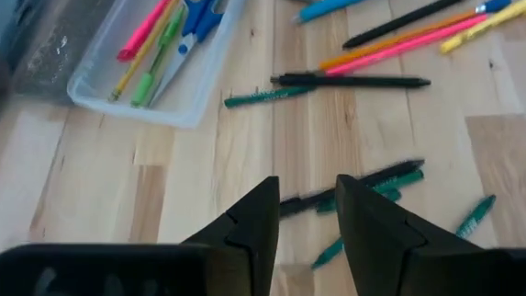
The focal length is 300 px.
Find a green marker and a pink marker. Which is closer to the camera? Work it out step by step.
Green marker: pixel (466, 228), depth ≈ 21.2 cm
Pink marker: pixel (452, 29), depth ≈ 27.8 cm
Depths: 21.2 < 27.8
Closer: green marker
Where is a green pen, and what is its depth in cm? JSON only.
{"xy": [139, 98], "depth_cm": 29.3}
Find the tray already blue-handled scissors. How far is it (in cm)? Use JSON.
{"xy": [203, 19], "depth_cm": 32.5}
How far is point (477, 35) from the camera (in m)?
0.277
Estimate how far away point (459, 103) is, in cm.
25.4
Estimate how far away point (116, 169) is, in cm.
28.2
